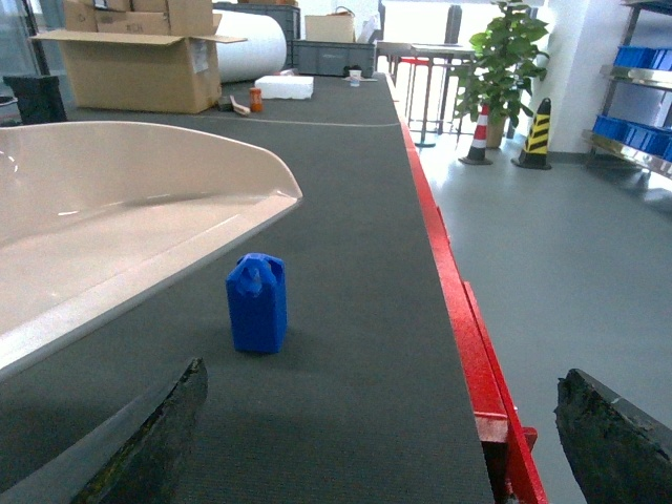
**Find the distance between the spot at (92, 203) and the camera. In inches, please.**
12.9

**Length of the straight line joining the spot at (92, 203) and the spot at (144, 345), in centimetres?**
16.0

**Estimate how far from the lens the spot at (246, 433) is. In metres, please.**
0.334

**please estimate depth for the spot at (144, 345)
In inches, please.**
16.5

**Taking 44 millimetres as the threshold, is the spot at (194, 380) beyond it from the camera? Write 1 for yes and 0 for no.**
1

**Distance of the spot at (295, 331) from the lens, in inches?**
17.6

